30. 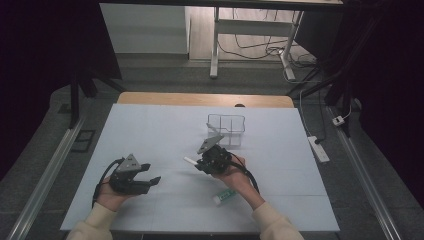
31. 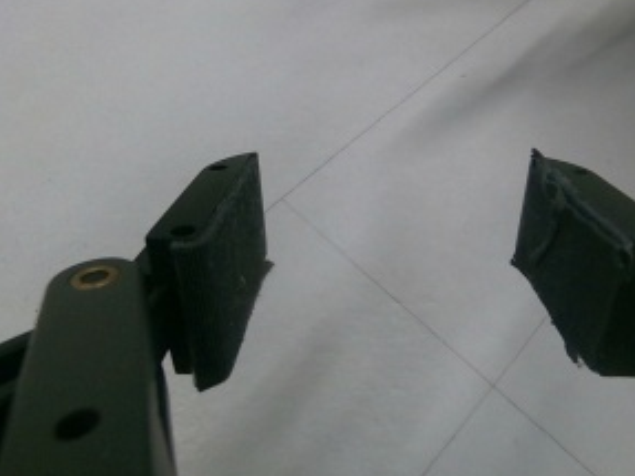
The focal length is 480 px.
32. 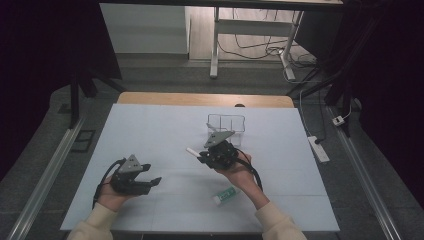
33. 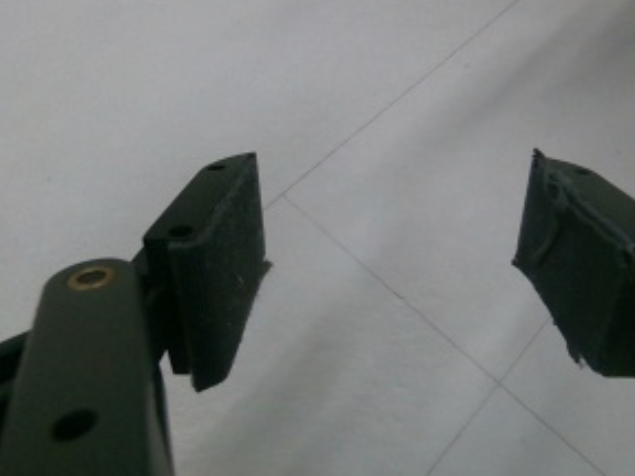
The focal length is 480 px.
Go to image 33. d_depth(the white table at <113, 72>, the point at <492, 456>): 7.3 cm.
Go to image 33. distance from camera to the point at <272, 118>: 18.4 cm.
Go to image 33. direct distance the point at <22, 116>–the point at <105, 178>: 4.6 cm.
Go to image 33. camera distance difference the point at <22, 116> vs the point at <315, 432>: 5.8 cm.
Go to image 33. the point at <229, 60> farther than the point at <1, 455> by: 14.7 cm.
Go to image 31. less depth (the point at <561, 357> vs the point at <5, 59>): The point at <561, 357>.
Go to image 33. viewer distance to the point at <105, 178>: 17.6 cm.
